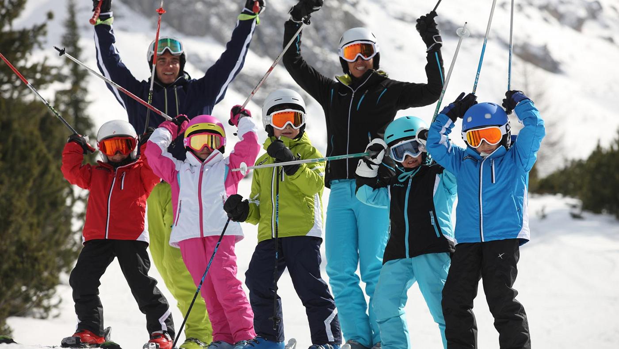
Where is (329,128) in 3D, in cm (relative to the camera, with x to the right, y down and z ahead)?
(16, -39, 1190)

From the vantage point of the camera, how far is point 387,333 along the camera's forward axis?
9.81 metres

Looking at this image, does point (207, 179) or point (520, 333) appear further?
point (207, 179)

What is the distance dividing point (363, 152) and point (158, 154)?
5.31ft

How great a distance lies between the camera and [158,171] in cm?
1127

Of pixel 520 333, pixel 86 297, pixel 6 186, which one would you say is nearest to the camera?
pixel 520 333

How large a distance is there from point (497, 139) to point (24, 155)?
21264 millimetres

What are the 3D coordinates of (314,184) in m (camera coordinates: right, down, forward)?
(0.04, 0.07, 10.48)

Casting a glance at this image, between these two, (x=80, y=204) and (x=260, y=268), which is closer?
(x=260, y=268)

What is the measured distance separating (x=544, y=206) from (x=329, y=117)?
68.2 ft

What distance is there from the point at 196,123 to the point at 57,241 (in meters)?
20.3

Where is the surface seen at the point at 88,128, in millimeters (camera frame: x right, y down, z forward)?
(-9490, -1985, 61000)

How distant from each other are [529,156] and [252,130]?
8.37 feet

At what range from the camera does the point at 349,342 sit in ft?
34.3

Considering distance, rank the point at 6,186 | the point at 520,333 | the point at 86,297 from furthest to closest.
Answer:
the point at 6,186 > the point at 86,297 > the point at 520,333

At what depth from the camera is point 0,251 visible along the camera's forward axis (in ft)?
86.8

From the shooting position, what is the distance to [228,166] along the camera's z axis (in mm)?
11227

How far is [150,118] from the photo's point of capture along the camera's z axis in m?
12.4

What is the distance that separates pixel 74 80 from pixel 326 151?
190ft

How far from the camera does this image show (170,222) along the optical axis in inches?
455

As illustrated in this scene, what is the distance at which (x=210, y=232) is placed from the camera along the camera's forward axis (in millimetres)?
10812

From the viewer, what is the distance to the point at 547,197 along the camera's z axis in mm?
36375

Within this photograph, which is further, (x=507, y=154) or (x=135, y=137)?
(x=135, y=137)
